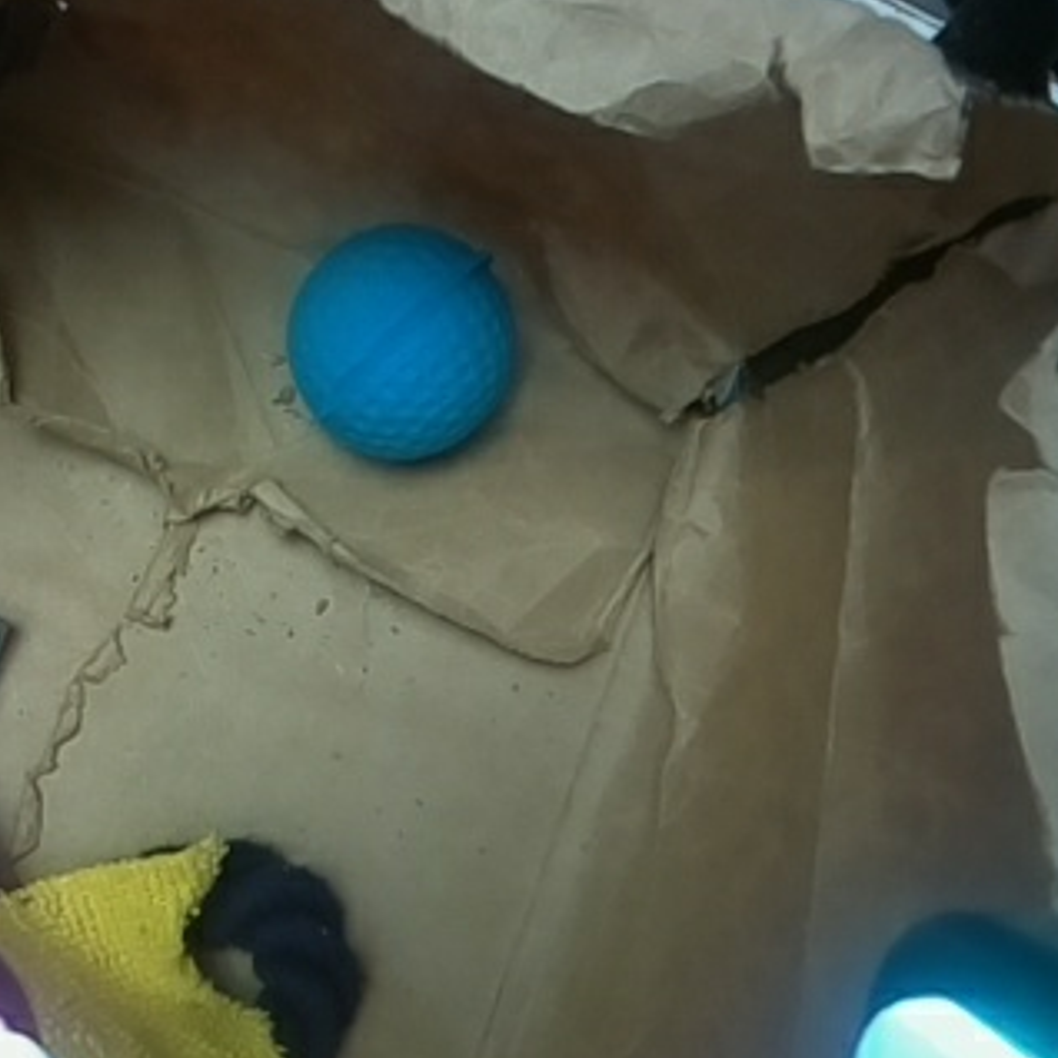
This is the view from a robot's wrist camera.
- Width of the matte blue ball at x=397, y=317 please. (Unit: centimetres) Round it. Spell it out.
- Four centimetres.
- I want to know how far the matte blue ball at x=397, y=317 is from the camera. (Unit: centimetres) Round it. Spell it out.
- Nineteen centimetres.
